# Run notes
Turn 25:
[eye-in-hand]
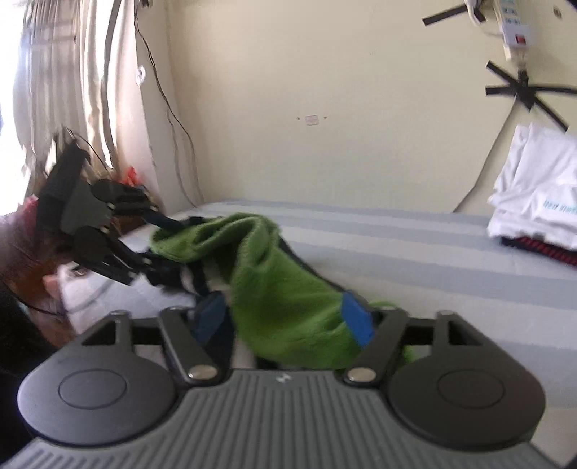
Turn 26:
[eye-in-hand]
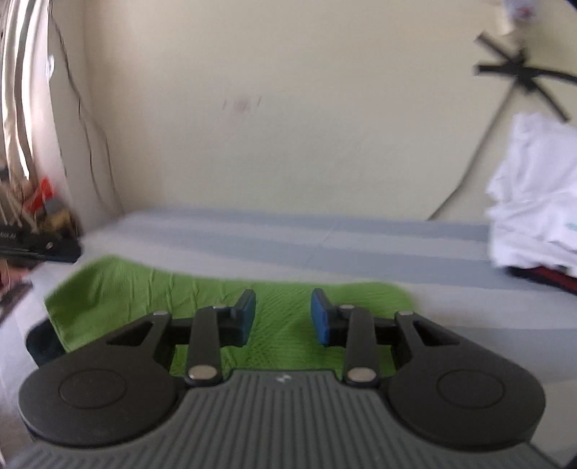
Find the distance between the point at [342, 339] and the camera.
around 3.7 inches
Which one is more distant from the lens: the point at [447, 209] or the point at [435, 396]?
the point at [447, 209]
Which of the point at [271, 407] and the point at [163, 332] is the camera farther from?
the point at [163, 332]
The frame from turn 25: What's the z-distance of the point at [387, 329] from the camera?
around 3.2 inches
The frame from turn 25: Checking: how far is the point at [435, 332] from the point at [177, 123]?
around 40.8 inches
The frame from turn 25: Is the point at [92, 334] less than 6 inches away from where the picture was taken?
yep
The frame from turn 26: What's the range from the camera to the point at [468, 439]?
around 1.3 inches
